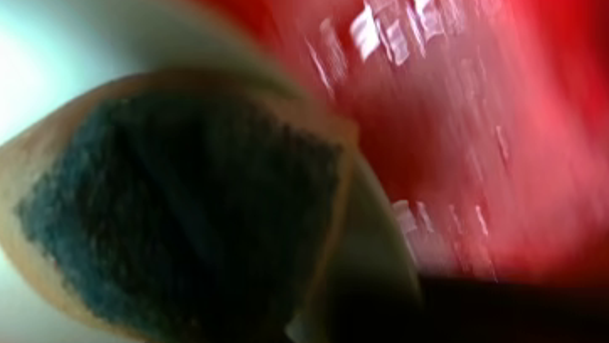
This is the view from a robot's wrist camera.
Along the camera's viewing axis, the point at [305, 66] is 94 mm out.
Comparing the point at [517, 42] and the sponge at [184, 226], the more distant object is the point at [517, 42].
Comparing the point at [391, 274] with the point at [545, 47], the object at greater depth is the point at [545, 47].
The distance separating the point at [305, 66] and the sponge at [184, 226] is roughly 37 mm.
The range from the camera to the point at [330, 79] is 98 mm.
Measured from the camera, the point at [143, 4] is 73 mm away.
